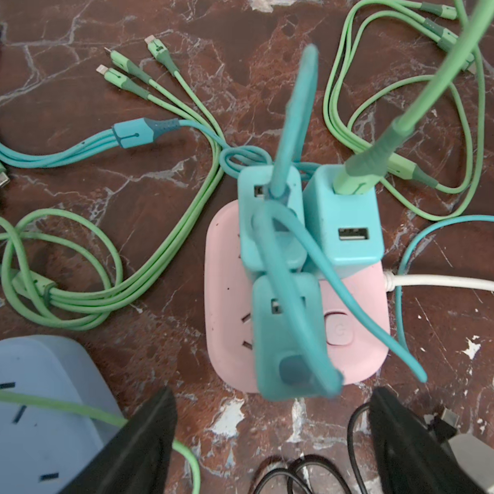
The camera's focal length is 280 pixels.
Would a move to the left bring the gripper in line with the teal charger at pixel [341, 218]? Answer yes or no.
no
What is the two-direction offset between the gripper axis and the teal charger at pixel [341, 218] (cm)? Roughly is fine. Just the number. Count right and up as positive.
[3, 5]
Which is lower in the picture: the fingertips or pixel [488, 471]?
pixel [488, 471]
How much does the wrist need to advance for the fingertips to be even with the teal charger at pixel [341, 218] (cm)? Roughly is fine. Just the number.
4
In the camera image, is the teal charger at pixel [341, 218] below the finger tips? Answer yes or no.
no
